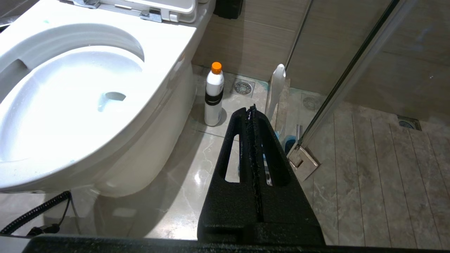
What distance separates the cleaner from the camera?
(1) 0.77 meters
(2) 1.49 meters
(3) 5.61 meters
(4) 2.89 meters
1
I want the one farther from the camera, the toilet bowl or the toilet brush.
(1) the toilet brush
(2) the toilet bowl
2
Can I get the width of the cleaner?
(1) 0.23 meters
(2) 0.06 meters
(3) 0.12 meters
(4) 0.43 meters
2
